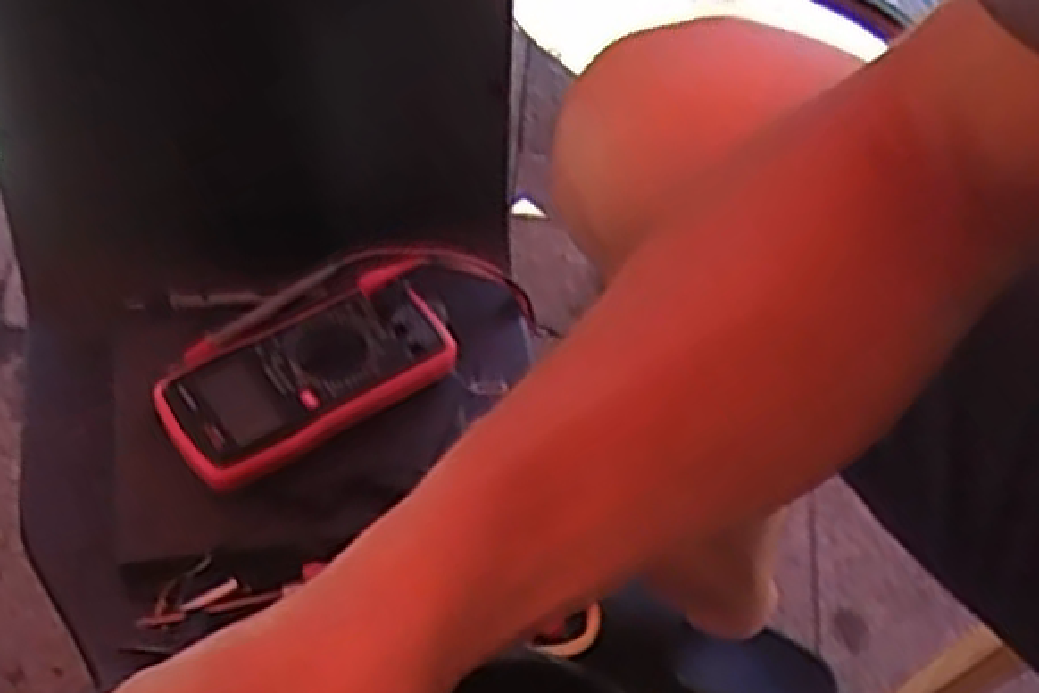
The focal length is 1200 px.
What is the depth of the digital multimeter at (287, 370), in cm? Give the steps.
Opposite edges: (173, 445), (437, 314)
Physical span ≈ 18.1 cm
Span in pixels = √((437 − 173)² + (445 − 314)²) = 295 px
Depth = focal length × physical span / span in pixels = 1200 × 18.1 / 295 = 73.6 cm
